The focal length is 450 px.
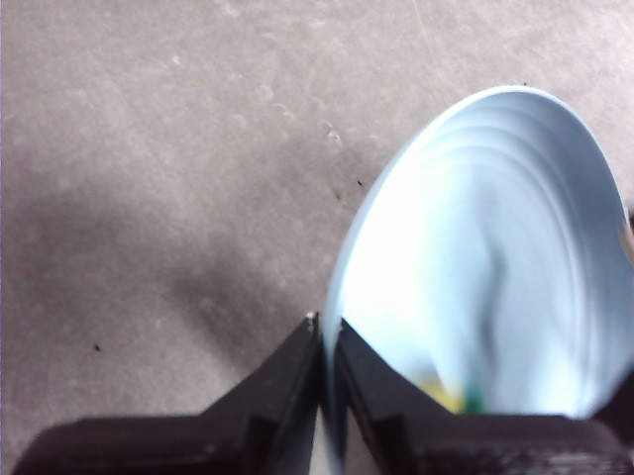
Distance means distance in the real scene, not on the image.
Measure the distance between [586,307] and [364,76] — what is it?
0.288m

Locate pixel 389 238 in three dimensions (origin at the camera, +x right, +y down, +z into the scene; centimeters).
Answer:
(2.3, 0.0, 16.0)

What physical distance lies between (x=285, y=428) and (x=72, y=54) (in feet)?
1.137

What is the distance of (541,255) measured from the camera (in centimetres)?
20.9

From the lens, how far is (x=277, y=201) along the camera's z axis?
0.339 meters

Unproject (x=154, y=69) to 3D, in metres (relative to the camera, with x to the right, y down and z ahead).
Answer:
(-0.131, -0.129, 0.346)

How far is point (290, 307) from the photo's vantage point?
30.9cm

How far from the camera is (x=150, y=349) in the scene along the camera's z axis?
268 mm

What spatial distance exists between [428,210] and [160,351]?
186 millimetres

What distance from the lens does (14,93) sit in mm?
302

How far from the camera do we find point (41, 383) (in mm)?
244

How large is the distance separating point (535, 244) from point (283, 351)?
0.490ft

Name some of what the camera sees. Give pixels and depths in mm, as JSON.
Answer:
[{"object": "plate", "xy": [476, 277], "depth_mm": 189}]

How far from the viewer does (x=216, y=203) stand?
32.0 cm

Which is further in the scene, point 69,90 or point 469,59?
point 469,59

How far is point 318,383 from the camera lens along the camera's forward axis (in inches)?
4.60

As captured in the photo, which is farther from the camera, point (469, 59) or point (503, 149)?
point (469, 59)

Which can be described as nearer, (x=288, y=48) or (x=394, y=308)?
(x=394, y=308)
